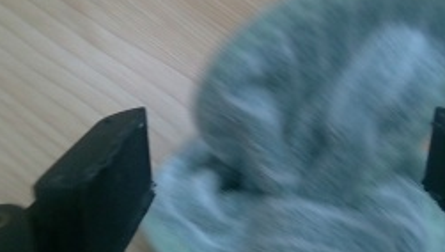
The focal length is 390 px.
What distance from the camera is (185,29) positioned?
0.693 ft

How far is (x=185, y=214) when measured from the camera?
148 mm

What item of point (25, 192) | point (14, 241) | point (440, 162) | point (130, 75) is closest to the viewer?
point (14, 241)

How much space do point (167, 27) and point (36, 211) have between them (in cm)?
16.0

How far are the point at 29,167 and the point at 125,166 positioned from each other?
12.4 centimetres

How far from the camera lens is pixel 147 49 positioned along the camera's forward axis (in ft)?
0.677

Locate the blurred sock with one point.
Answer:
(341,100)

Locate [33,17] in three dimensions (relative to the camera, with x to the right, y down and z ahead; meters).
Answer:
(-0.101, -0.059, 0.212)

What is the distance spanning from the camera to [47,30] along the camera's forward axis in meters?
0.210

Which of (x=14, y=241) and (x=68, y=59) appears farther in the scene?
(x=68, y=59)

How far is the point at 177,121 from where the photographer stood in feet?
0.630

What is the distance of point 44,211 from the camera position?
66 mm

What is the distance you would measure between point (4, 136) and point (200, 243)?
0.365 ft

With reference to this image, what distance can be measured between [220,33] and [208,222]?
108 mm

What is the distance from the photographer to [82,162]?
73 mm

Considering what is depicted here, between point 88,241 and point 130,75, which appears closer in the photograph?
point 88,241

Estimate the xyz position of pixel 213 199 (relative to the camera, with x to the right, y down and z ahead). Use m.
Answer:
(-0.003, 0.028, 0.151)

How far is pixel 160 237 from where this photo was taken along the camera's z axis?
0.482 ft
